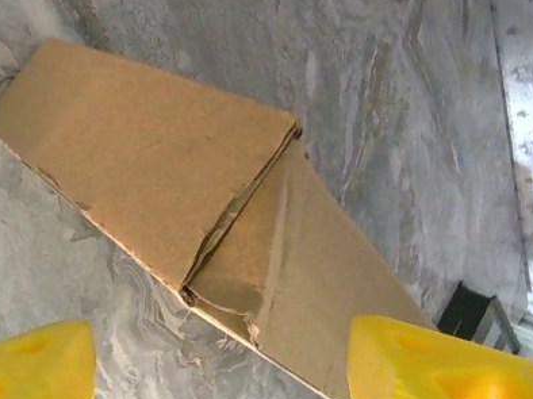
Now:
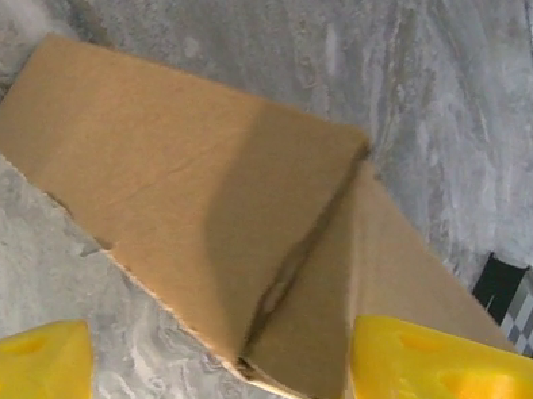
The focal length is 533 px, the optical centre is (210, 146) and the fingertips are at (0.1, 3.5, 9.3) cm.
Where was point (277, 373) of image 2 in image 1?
[213, 298]
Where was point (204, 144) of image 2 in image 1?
[172, 126]
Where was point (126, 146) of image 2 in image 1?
[108, 129]
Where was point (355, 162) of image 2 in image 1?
[287, 139]
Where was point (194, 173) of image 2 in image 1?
[162, 149]
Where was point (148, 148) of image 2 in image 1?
[126, 130]
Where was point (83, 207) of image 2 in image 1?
[67, 178]
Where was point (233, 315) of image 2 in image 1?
[182, 254]
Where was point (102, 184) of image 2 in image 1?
[85, 159]
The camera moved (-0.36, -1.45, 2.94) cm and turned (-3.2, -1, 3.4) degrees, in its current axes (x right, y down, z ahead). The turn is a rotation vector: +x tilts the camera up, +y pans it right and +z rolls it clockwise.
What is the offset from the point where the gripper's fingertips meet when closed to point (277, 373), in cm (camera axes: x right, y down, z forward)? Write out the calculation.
In image 1: (213, 298)
Lens distortion: small
Without the rotation = (213, 298) rotated by (3.2, 1, -3.4) degrees = (230, 266)
Parallax in y = 266 − 373 = -107 px
Pixels from centre = 266 − 146 = 120 px
Depth = (focal length × move down − pixels from centre × move ahead) ÷ parallax = (533 × (-1.45) − 120 × 2.94) ÷ (-107) = (-772.85 − 352.8) ÷ (-107) = -1125.65 ÷ (-107) = 10.5 cm
Right of the camera = (x − centre x) × depth ÷ focal length = (277 − 210) × 10.5 ÷ 533 = 1.3 cm
Down from the camera = (y − centre y) × depth ÷ focal length = (373 − 146) × 10.5 ÷ 533 = 4.5 cm
From the fingertips = (right, down, depth) − fingertips = (1.3, 4.5, 10.5) − (0.1, 3.5, 9.3) = (1.2, 1.0, 1.2) cm
Between the fingers? maybe
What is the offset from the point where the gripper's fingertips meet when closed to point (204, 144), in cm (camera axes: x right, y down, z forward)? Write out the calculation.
In image 1: (172, 126)
Lens distortion: small
Without the rotation = (172, 126) rotated by (3.2, 1, -3.4) degrees = (179, 98)
Parallax in y = 98 − 144 = -46 px
Pixels from centre = 98 − 146 = -48 px
Depth = (focal length × move down − pixels from centre × move ahead) ÷ parallax = (533 × (-1.45) − (-48) × 2.94) ÷ (-46) = (-772.85 − (-141.12)) ÷ (-46) = -631.73 ÷ (-46) = 13.7 cm
Right of the camera = (x − centre x) × depth ÷ focal length = (204 − 210) × 13.7 ÷ 533 = -0.2 cm
Down from the camera = (y − centre y) × depth ÷ focal length = (144 − 146) × 13.7 ÷ 533 = -0.1 cm
From the fingertips = (right, down, depth) − fingertips = (-0.2, -0.1, 13.7) − (0.1, 3.5, 9.3) = (-0.3, -3.6, 4.4) cm
Between the fingers? no
